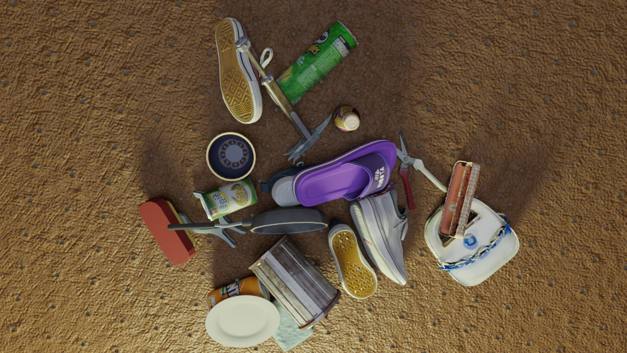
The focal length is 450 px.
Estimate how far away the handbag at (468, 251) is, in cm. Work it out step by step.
Edge pixels: (440, 206), (493, 274)
Real span across the view ~ 21.0 cm
Apparent span = sqrt((493 - 440)**2 + (274 - 206)**2) = 86 px
Depth = focal length * real span / apparent span = 450 * 21.0 / 86 = 109.9 cm
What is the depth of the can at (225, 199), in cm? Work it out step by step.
Edge pixels: (202, 206), (253, 185)
Real span across the view ~ 12.8 cm
Apparent span = sqrt((253 - 202)**2 + (206 - 185)**2) = 55 px
Depth = focal length * real span / apparent span = 450 * 12.8 / 55 = 104.7 cm
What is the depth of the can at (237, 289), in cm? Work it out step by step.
Edge pixels: (207, 301), (268, 291)
Real span across the view ~ 15.4 cm
Apparent span = sqrt((268 - 207)**2 + (301 - 291)**2) = 62 px
Depth = focal length * real span / apparent span = 450 * 15.4 / 62 = 111.8 cm
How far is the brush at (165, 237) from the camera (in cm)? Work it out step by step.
Edge pixels: (148, 199), (187, 261)
Real span across the view ~ 17.5 cm
Apparent span = sqrt((187 - 148)**2 + (261 - 199)**2) = 73 px
Depth = focal length * real span / apparent span = 450 * 17.5 / 73 = 107.9 cm
